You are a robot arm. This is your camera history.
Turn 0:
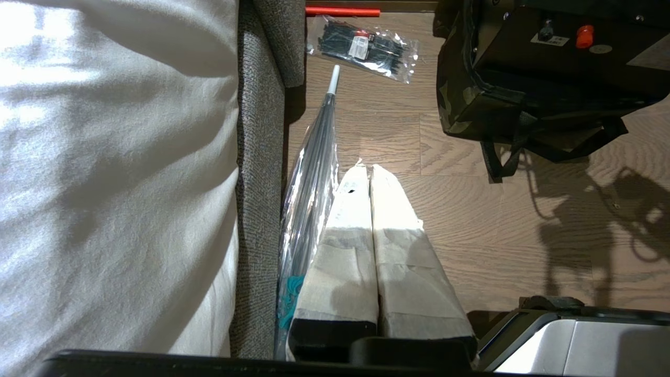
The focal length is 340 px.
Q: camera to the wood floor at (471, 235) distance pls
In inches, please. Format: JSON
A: {"answer_in": 25.6}
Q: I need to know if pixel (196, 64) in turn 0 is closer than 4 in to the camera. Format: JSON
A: {"answer": false}
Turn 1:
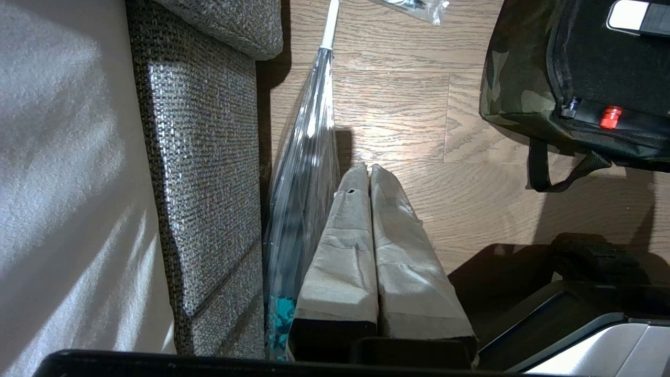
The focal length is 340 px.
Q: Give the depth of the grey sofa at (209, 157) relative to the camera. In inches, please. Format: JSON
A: {"answer_in": 10.6}
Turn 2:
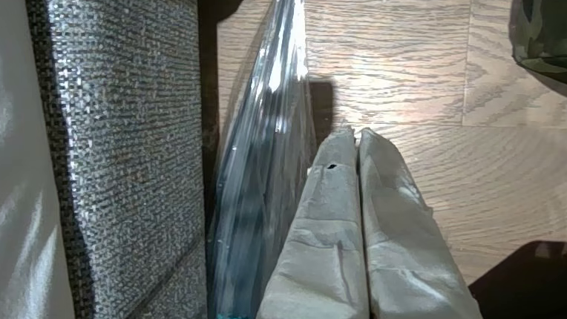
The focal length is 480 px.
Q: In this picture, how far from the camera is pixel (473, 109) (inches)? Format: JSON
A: {"answer_in": 20.3}
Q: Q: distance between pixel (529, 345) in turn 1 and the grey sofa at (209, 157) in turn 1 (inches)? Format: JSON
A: {"answer_in": 13.6}
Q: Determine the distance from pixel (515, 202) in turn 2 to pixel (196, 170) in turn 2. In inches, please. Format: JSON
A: {"answer_in": 14.1}
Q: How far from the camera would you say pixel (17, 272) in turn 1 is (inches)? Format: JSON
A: {"answer_in": 4.8}
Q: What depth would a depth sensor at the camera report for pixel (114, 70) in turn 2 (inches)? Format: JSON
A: {"answer_in": 10.0}
